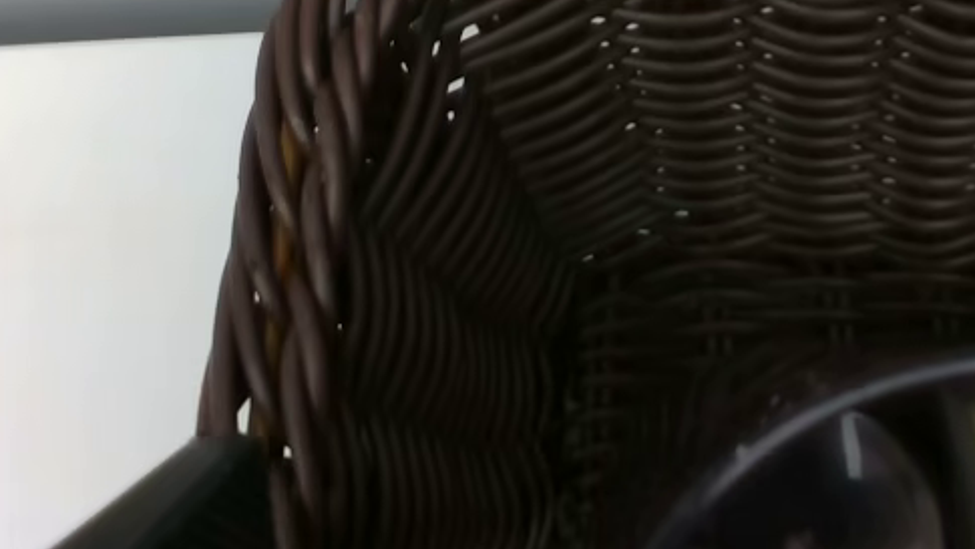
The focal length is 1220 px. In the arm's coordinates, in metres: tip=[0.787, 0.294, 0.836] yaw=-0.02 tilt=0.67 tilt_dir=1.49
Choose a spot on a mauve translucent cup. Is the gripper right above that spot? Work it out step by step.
Mauve translucent cup: at (809, 513)
Where the gripper would land: (612, 481)
Error right in the image ≈ 0.030 m
Error up in the image ≈ -0.005 m
Image right, in the arm's axes = (cos(yaw), sin(yaw)) = (cos(-0.02), sin(-0.02)) = (1.000, -0.020)
Image up, in the arm's axes = (-sin(yaw), cos(yaw)) = (0.020, 1.000)
Move = error right · image right + error up · image up = 0.030 · (1.000, -0.020) + (-0.005) · (0.020, 1.000) = (0.030, -0.006) m
Target = tip + move = (0.787, 0.294) + (0.030, -0.006) = (0.817, 0.288) m
Distance to move = √(0.030² + (-0.006)²) = 0.031 m
Lined up (within 0.02 m)? 0.031 ≥ 0.02, so no
